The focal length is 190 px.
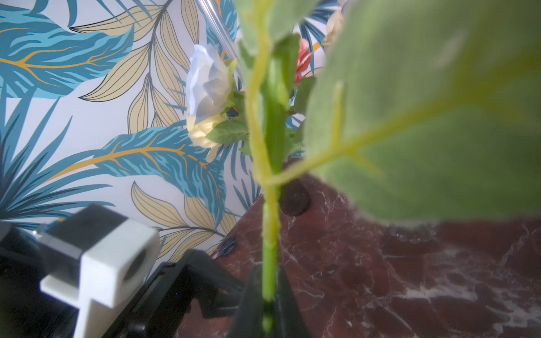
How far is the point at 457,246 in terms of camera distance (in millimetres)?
360

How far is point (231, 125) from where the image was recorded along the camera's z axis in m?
0.26

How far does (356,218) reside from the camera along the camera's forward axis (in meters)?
0.50

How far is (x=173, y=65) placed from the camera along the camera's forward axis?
613 millimetres

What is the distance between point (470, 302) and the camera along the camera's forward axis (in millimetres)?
304

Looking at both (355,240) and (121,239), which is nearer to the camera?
(121,239)

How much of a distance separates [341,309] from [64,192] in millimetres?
703

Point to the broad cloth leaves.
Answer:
(424, 117)

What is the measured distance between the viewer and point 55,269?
0.319ft

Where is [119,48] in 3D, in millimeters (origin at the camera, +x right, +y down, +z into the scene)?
(-404, -302, 524)

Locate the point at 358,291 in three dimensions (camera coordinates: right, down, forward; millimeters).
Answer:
(190, 238, 386)

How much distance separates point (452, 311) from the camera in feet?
1.00

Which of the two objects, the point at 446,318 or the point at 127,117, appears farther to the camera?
the point at 127,117

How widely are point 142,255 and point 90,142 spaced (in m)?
0.56

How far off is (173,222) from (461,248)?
751mm

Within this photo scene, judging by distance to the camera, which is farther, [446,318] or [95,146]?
[95,146]

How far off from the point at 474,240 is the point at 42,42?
988 millimetres

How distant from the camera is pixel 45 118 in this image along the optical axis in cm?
45.0
